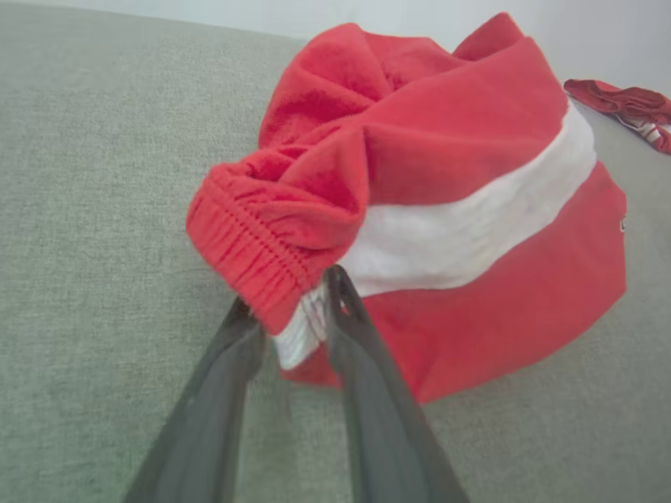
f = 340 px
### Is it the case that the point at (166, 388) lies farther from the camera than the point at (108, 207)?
nope

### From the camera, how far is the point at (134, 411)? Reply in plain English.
About 0.103 m from the camera.

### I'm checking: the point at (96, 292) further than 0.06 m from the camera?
yep

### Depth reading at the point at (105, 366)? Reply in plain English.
About 0.110 m from the camera.

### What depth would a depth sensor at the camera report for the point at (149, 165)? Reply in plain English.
Estimated at 0.167 m.

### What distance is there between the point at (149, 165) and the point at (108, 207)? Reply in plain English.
I get 0.032 m.

